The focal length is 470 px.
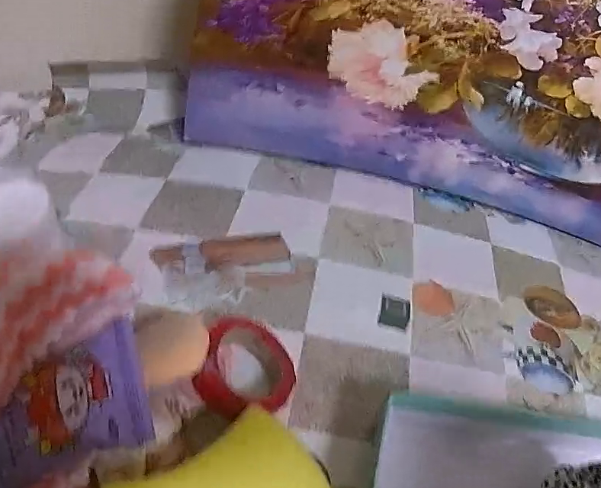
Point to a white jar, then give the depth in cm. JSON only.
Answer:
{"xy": [4, 217], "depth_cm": 19.0}

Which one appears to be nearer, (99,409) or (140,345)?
(99,409)

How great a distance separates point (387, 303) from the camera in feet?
1.00

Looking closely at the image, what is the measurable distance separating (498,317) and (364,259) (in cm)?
10.5

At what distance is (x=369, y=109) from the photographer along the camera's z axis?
0.38 metres

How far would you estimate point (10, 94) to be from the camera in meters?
0.50

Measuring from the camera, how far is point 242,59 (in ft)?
1.24

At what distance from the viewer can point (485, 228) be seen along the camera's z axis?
1.251 ft

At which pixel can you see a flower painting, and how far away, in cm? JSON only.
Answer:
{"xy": [496, 23], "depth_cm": 33.2}

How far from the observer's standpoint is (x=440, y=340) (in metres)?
0.29

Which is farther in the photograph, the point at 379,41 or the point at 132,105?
the point at 132,105

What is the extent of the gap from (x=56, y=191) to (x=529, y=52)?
40.5 centimetres

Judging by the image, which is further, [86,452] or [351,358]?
[351,358]

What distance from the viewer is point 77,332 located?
20.2 cm

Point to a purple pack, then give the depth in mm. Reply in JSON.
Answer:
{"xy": [69, 412], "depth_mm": 184}

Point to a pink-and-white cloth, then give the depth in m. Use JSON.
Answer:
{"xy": [15, 335], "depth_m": 0.178}

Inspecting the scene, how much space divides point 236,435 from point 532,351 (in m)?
0.22

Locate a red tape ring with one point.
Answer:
[248, 366]

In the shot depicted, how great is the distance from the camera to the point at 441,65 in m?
0.36

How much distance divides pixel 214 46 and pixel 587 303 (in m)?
0.38

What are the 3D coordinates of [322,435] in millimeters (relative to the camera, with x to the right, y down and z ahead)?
(12, 103, 237)

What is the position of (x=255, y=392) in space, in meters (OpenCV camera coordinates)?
(-0.026, 0.081, 0.249)
